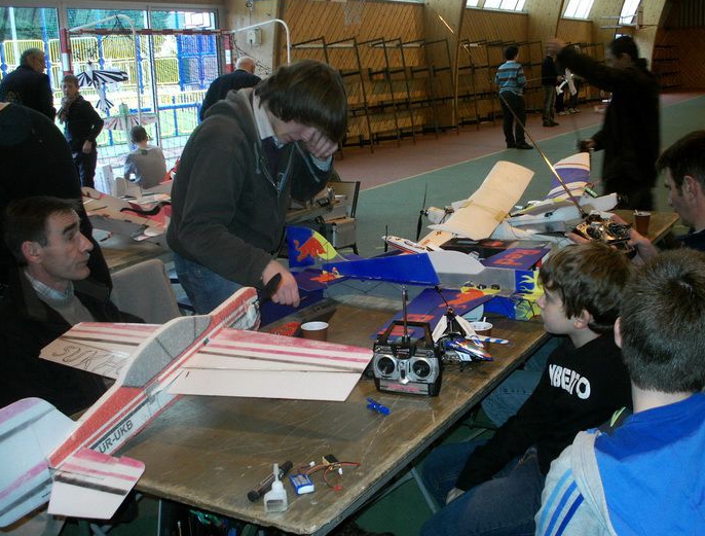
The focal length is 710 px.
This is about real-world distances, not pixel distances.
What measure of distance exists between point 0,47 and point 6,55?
0.13 meters

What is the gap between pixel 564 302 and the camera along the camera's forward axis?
2.26 meters

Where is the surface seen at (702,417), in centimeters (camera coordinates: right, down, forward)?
(65, 28, 133)

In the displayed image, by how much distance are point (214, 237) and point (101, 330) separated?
1.56 feet

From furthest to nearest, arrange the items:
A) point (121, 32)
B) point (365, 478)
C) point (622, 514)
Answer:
point (121, 32) > point (365, 478) > point (622, 514)

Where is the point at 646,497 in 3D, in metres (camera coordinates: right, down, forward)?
(0.52, 0.40, 1.24)

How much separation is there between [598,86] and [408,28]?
42.1 ft

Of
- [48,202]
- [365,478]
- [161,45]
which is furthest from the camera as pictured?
[161,45]

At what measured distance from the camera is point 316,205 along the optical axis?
5497mm

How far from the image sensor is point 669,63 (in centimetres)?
2991

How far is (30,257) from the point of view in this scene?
2570 mm

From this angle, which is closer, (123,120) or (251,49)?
(123,120)

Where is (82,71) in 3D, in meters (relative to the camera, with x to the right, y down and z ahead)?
(-3.58, -2.60, 9.47)

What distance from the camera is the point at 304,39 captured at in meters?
14.1

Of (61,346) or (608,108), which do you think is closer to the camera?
(61,346)

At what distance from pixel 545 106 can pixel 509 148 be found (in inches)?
202

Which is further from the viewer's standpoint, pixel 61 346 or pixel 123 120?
pixel 123 120

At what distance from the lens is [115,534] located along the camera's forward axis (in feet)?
9.62

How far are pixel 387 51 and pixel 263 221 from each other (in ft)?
48.5

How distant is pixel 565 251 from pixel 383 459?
977 millimetres

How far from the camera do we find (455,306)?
2.69 meters

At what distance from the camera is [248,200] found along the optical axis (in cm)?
263

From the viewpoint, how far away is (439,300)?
2783 millimetres
